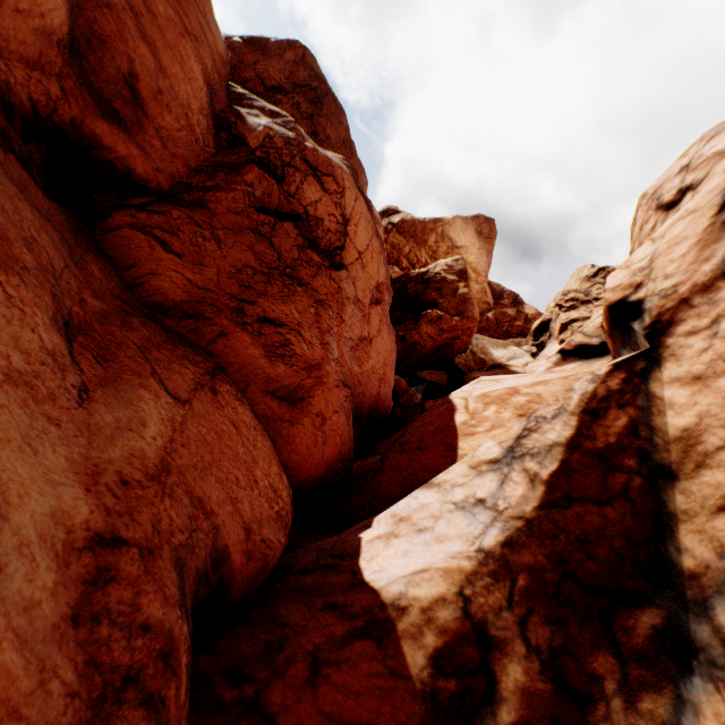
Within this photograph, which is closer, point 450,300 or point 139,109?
point 139,109

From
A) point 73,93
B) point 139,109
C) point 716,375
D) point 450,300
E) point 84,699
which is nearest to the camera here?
point 84,699

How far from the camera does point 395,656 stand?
5.52 m

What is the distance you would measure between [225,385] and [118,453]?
3.57m

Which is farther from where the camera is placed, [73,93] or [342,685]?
[73,93]

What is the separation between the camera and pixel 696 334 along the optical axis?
683 cm

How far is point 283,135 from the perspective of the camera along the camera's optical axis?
16.5 meters

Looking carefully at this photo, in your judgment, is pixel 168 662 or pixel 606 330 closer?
pixel 168 662

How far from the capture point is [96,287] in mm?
7602

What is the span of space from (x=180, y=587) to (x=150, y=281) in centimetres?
719

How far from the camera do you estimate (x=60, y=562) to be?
3703mm

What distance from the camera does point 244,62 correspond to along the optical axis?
107 ft

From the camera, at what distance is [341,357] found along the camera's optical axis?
45.2ft

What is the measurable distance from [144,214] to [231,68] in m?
31.4

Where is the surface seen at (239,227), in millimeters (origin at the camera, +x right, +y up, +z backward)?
(-4424, 4872, -13047)

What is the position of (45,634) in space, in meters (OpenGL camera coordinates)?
(-2.84, -2.44, -3.25)

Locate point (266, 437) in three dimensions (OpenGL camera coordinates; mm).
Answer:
(-2346, -1846, -8883)

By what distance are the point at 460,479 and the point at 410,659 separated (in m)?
3.48

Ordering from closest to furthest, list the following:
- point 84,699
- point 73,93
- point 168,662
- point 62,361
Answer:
point 84,699, point 168,662, point 62,361, point 73,93

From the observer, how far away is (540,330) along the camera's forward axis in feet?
130

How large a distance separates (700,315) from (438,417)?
8119mm

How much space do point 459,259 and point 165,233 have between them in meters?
32.0

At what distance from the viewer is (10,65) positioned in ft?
26.3
